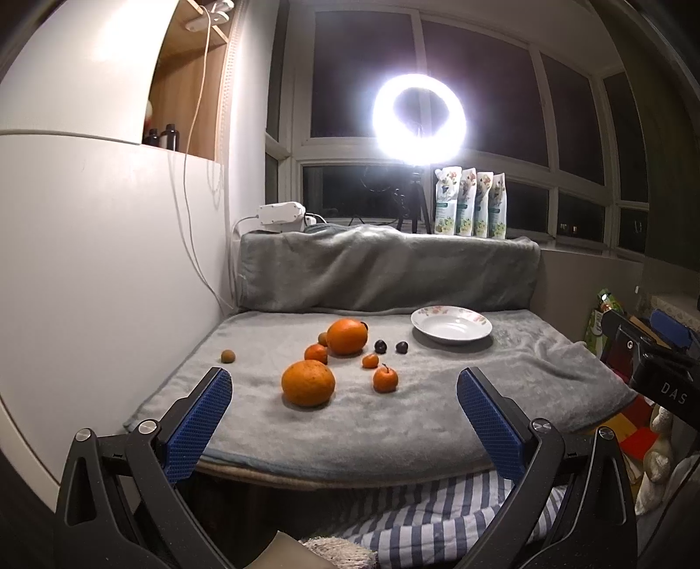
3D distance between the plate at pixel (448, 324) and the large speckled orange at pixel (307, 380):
37.8 centimetres
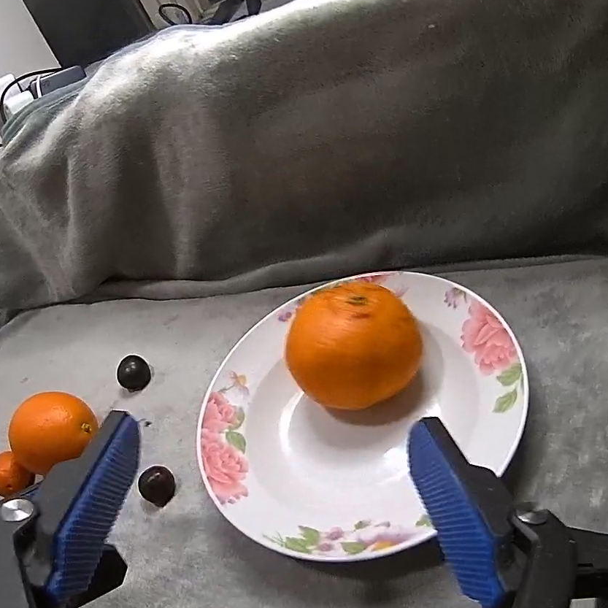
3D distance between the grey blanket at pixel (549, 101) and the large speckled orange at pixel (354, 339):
17.6 centimetres
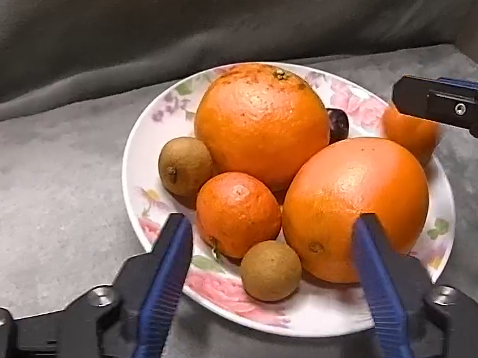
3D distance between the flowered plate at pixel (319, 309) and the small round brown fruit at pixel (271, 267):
3.1 centimetres
